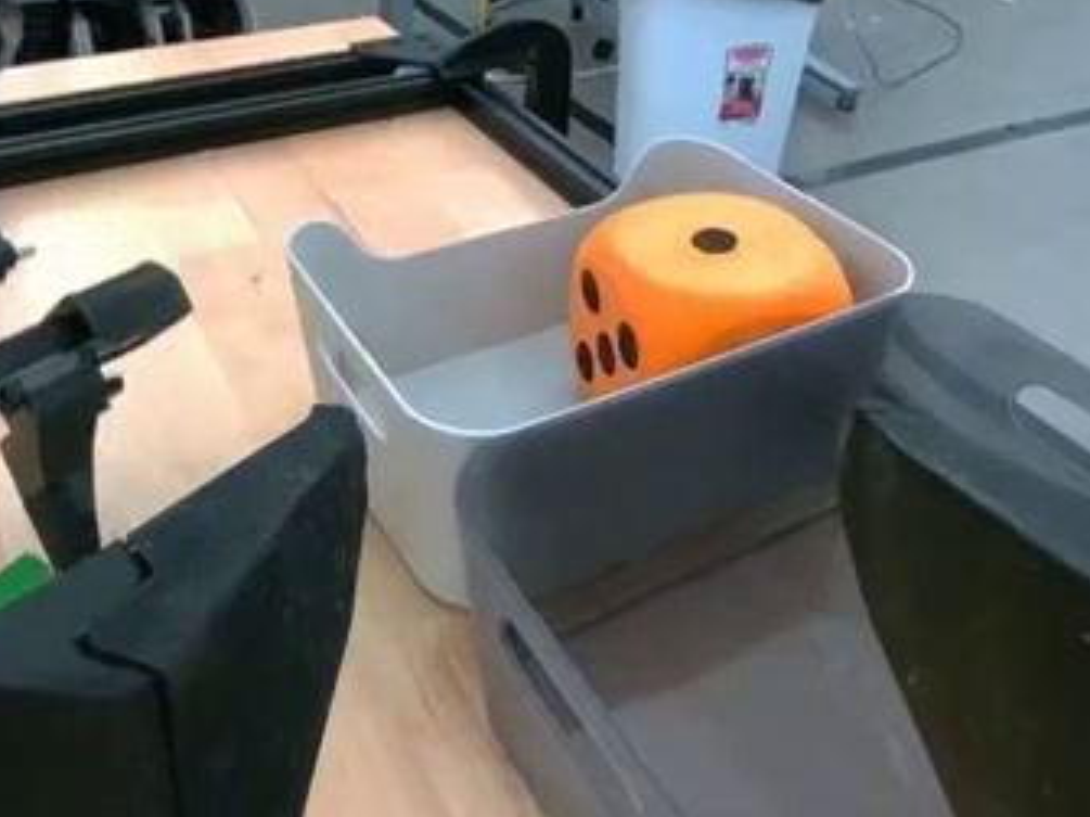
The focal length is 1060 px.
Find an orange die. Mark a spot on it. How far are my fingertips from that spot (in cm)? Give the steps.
Where the fingertips would meet: at (598, 444), depth ≈ 10.9 cm
Orange die: at (704, 294), depth ≈ 34.6 cm
Ahead = object depth - fingertip depth = 34.6 - 10.9 = 23.7 cm
Right of the fingertips ≈ 5.8 cm
Down from the fingertips ≈ -0.9 cm
Straight-line distance = √(ahead² + right² + down²) = √(23.7² + 5.8² + (-0.9)²) = 24.4 cm
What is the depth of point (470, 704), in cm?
30.9
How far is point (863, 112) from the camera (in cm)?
281.0
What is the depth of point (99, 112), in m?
0.627
